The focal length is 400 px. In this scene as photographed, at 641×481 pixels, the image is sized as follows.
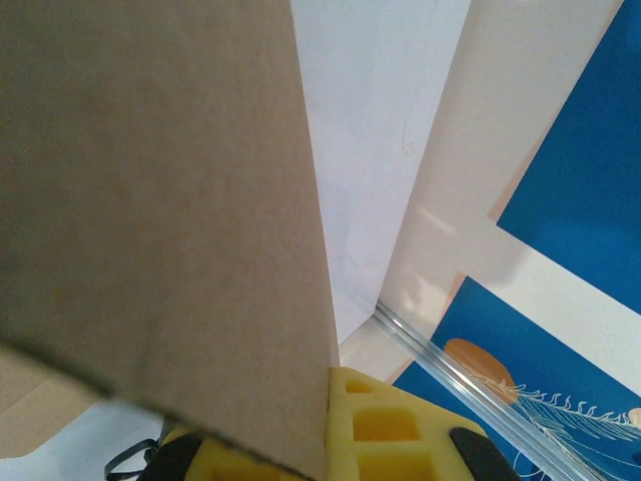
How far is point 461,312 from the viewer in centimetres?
70.8

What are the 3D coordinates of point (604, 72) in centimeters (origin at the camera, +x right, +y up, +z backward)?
(26.4, 15.6, -36.3)

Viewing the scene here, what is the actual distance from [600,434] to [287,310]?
2.515 ft

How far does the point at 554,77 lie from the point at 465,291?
373mm

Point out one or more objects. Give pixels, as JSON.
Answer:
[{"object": "cardboard", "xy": [151, 200]}]

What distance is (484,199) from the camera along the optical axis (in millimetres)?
540

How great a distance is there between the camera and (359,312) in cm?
78.3

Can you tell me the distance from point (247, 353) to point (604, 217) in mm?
499

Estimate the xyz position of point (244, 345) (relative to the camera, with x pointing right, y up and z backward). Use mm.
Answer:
(-12, -16, -60)

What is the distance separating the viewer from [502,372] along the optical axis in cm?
71.8

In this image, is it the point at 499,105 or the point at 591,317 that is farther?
the point at 591,317

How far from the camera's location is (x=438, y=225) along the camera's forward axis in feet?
2.067

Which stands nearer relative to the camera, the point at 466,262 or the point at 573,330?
the point at 573,330

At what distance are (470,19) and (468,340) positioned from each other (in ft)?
1.786

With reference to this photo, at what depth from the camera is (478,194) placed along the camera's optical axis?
0.541 m

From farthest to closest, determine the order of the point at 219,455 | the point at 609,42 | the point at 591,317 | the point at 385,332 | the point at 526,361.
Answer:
the point at 385,332 → the point at 526,361 → the point at 591,317 → the point at 609,42 → the point at 219,455

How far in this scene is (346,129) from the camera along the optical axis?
0.372 meters

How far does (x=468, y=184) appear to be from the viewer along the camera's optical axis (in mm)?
545
